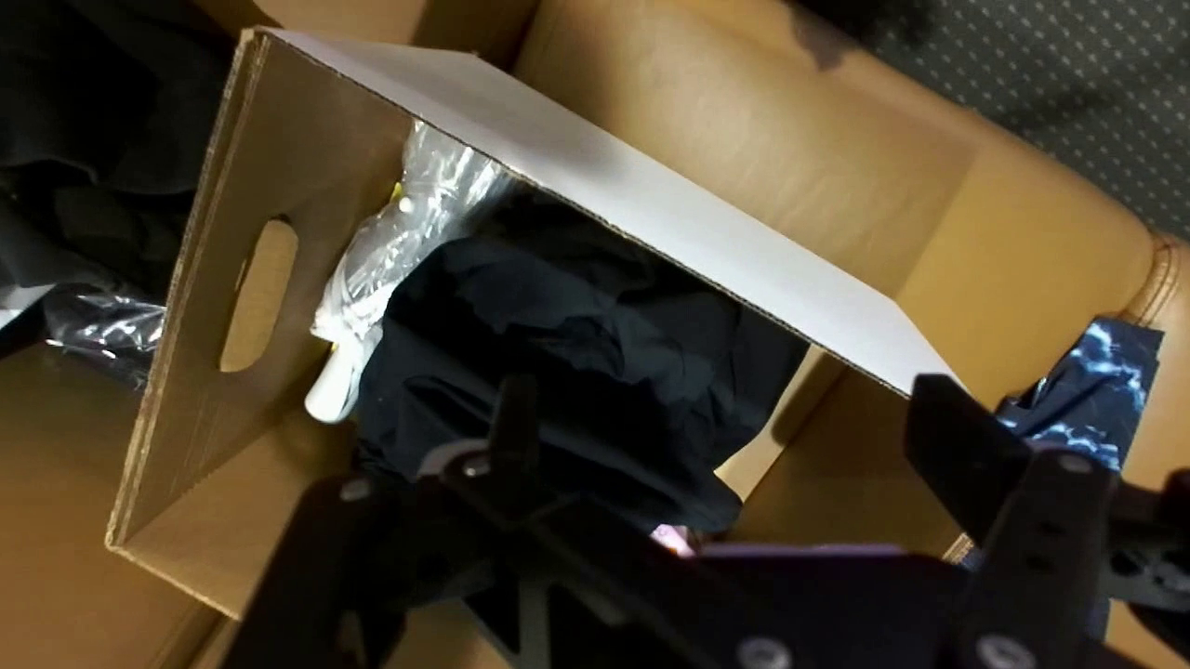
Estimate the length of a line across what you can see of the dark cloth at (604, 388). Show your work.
Real size ≈ 26.7 cm
Opposite edges: (388, 309), (747, 441)
Size in the image = √((747 - 388)² + (441 - 309)²) = 382 px
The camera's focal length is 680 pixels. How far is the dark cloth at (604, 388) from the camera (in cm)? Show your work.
Distance from the camera = focal length × real size / size in the image = 680 × 26.7 / 382 = 47.5 cm
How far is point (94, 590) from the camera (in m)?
0.42
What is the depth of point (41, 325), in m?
0.56
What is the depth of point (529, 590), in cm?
9.5
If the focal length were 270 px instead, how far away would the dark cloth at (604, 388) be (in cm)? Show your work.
Distance from the camera = focal length × real size / size in the image = 270 × 26.7 / 382 = 18.9 cm
